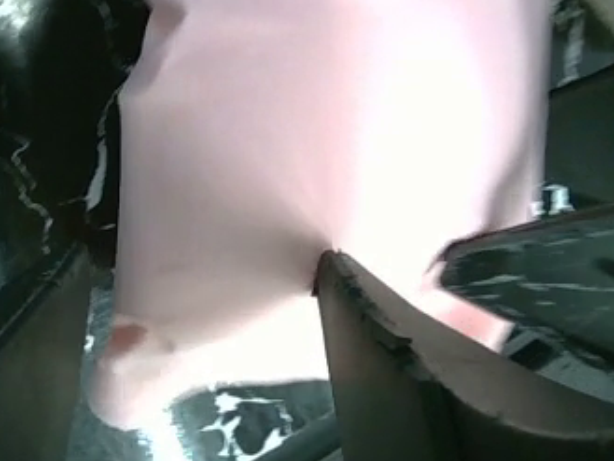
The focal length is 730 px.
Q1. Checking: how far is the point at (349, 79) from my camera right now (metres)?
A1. 0.155 metres

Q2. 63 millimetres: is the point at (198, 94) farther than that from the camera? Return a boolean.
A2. true

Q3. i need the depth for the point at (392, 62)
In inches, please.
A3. 6.2 inches

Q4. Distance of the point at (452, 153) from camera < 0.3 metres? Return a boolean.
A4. true

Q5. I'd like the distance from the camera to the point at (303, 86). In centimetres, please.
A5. 15.2 centimetres

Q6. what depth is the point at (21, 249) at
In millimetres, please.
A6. 187 millimetres

